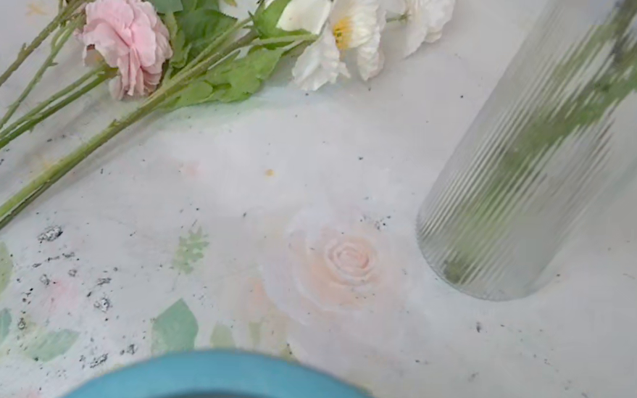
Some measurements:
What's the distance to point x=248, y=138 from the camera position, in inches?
roughly 15.2 in
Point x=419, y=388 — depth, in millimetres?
roughly 302 mm
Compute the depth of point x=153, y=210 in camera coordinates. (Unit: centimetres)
roughly 34.6 cm
